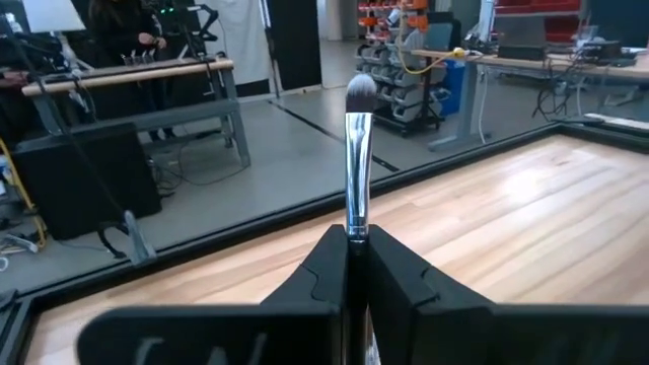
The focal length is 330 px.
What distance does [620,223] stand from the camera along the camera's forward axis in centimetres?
38.6

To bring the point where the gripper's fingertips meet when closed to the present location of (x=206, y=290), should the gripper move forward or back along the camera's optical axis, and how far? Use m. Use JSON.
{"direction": "forward", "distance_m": 0.227}

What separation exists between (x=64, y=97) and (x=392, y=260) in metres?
2.862

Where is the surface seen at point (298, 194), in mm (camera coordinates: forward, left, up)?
(2465, 214, -66)

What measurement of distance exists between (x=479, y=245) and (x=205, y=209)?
2247mm

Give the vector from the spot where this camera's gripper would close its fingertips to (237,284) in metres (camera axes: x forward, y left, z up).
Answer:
(0.231, 0.103, -0.084)

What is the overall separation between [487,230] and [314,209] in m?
0.216

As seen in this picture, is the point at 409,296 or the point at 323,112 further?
the point at 323,112

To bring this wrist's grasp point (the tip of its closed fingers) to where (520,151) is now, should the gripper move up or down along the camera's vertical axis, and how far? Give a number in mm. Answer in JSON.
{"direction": "up", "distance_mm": 80}

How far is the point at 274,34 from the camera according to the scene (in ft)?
16.372

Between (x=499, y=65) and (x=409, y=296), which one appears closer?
(x=409, y=296)

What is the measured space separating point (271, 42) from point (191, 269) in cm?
523.6

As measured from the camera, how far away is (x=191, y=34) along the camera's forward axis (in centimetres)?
293.4

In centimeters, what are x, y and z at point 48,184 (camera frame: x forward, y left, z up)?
(201.4, 172.9, 0.8)

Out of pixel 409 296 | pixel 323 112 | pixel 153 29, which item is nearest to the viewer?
pixel 409 296

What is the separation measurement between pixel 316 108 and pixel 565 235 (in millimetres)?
4346

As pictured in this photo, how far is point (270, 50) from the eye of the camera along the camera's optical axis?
509.1 centimetres

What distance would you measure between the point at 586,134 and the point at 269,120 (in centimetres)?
396.7

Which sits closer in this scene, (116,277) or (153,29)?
(116,277)

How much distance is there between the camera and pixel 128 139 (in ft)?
7.314

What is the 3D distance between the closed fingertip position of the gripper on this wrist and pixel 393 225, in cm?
31.6

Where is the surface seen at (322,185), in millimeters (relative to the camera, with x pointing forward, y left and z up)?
(2572, 33, 3)

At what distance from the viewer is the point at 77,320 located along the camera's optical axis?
0.312 meters

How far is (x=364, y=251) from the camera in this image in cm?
9.3

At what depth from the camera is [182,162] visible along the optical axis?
316.2 cm

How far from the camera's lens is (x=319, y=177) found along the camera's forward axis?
2.689 metres

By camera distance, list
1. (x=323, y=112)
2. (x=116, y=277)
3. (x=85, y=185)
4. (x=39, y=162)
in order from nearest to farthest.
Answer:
(x=116, y=277) → (x=39, y=162) → (x=85, y=185) → (x=323, y=112)
